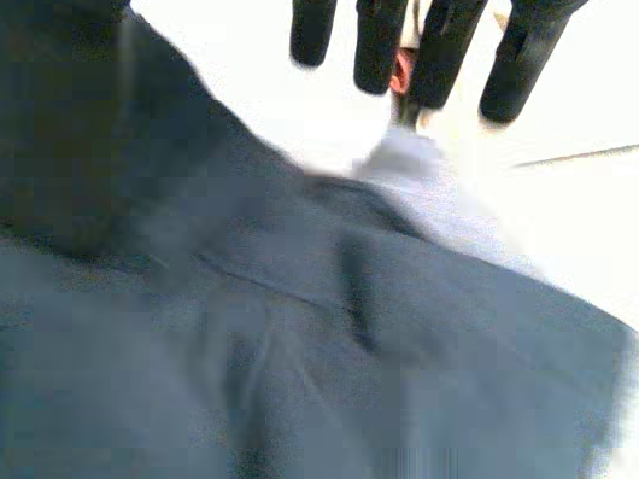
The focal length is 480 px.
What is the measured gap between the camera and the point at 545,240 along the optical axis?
2.513 feet

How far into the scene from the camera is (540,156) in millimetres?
843

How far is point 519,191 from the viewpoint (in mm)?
845

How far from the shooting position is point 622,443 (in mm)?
563

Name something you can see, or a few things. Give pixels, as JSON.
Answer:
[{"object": "dark blue-grey garment", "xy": [280, 357]}, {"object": "white table", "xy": [220, 54]}]

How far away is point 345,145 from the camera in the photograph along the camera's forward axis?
381 millimetres

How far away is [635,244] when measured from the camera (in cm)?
69.7

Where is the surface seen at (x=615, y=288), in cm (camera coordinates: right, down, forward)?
(41.0, 6.8, 67.2)

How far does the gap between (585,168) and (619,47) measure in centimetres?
21.0

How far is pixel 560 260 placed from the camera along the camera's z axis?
73.5 cm

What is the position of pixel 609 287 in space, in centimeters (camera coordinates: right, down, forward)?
(40.4, 6.7, 67.6)

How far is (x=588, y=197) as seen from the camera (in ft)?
2.548
